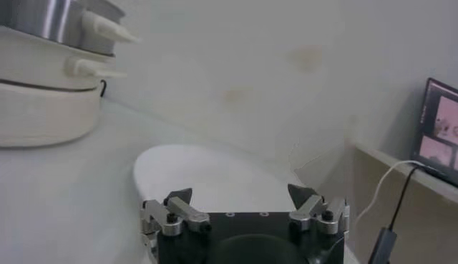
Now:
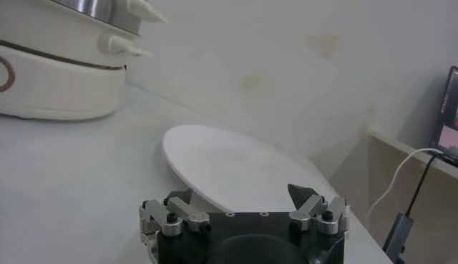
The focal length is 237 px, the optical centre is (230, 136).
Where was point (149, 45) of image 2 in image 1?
[130, 61]
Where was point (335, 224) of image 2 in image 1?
on the gripper
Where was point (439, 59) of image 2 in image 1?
[415, 72]
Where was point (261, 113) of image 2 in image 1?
[245, 127]
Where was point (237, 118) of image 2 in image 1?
[221, 133]
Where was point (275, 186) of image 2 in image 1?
[255, 205]
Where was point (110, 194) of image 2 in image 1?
[72, 230]
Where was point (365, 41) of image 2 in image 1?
[344, 55]
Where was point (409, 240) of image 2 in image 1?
[393, 253]
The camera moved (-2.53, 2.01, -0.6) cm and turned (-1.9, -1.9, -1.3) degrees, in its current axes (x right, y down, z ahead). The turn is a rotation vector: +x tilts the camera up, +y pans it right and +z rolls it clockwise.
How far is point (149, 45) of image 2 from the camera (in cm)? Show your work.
Same point in image 1: (130, 61)
Lens distortion: small
With the camera's turn undone = (130, 61) rotated by (1.9, 1.9, 1.3) degrees = (140, 51)
Parallax in x = 140 - 149 = -9 px, too small to triangulate
Depth ~ 66.5 cm
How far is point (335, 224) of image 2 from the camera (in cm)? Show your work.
Same point in image 1: it moves with the camera, so can't triangulate
Depth ~ 14.3 cm
